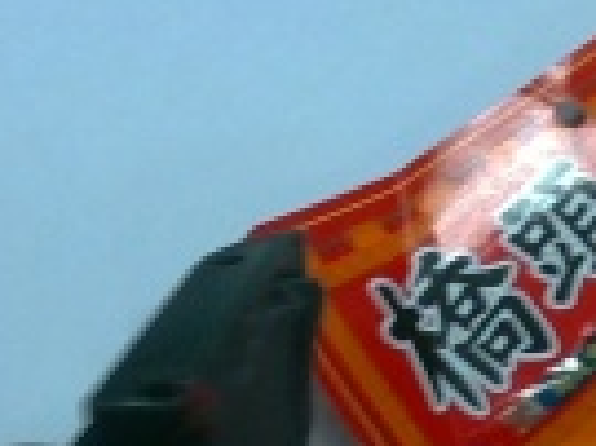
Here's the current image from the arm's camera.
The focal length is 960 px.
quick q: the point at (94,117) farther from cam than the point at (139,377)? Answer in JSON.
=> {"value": true}
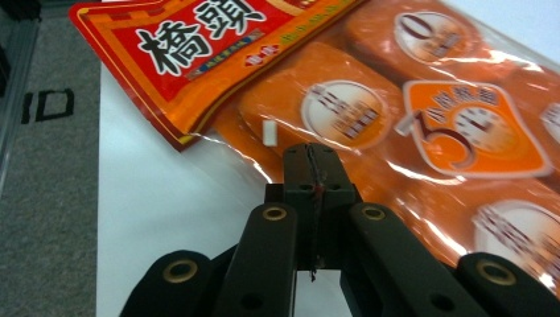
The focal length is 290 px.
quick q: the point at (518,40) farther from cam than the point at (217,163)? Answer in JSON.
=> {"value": true}
